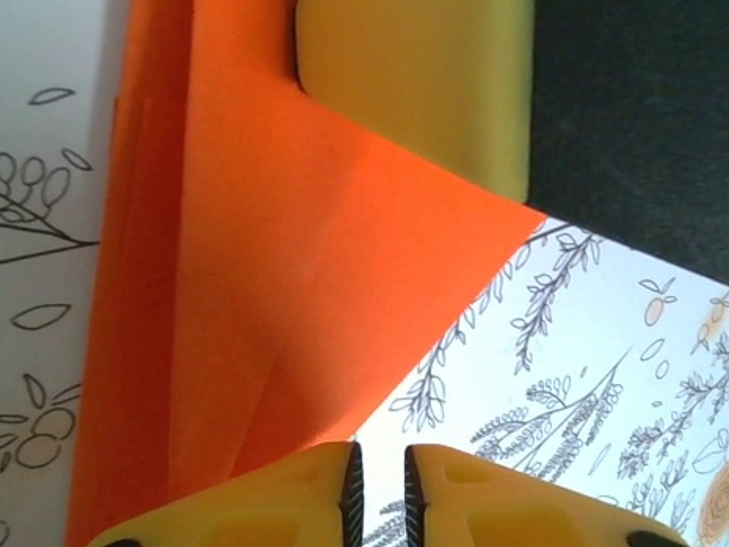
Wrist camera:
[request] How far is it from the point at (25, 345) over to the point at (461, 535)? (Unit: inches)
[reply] 2.3
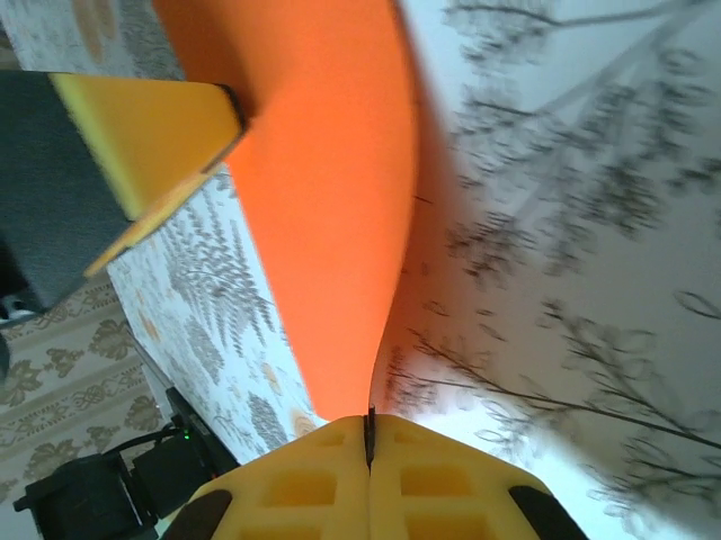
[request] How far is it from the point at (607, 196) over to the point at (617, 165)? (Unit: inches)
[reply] 0.2
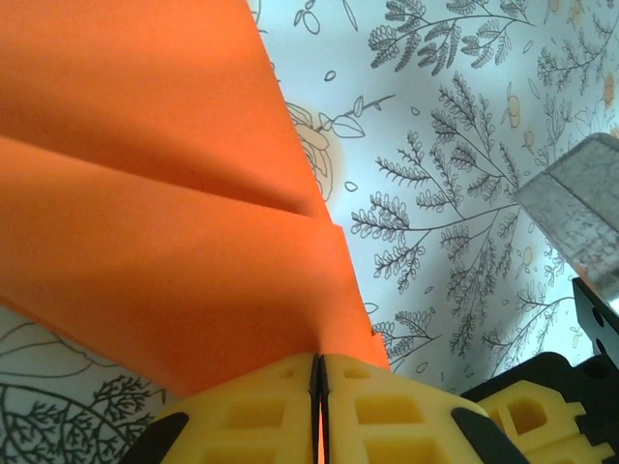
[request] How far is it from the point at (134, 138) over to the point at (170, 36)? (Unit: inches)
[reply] 0.8
